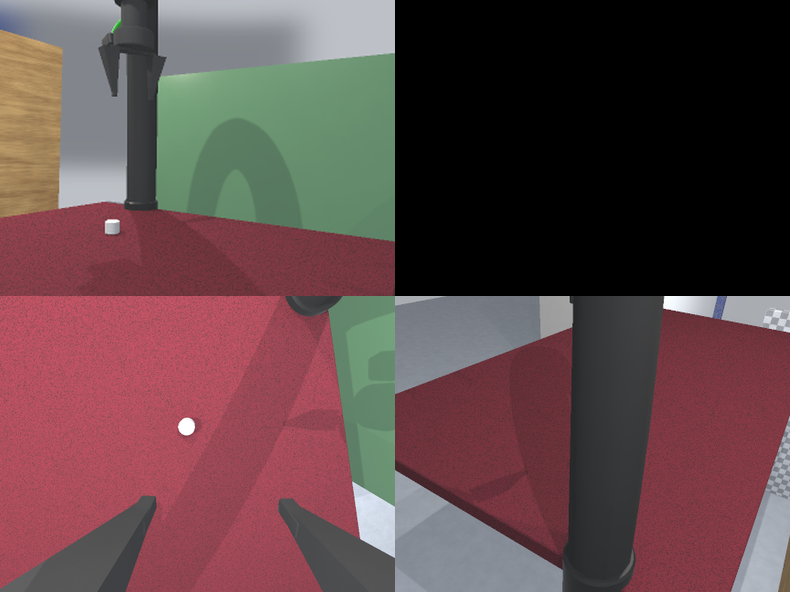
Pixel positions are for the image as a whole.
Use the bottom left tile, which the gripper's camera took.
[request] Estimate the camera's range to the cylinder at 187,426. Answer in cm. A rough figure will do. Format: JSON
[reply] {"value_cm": 34}
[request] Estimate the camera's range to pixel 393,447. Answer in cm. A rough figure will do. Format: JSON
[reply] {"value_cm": 55}
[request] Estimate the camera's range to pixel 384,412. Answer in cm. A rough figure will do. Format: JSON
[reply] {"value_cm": 55}
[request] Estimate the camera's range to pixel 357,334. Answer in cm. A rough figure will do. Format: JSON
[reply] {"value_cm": 57}
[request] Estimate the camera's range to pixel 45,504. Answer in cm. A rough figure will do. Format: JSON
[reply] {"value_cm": 41}
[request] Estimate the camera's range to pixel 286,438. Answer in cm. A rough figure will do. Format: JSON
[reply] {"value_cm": 36}
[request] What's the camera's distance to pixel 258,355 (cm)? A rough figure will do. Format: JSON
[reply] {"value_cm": 33}
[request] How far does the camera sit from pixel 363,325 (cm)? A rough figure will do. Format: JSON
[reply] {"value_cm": 54}
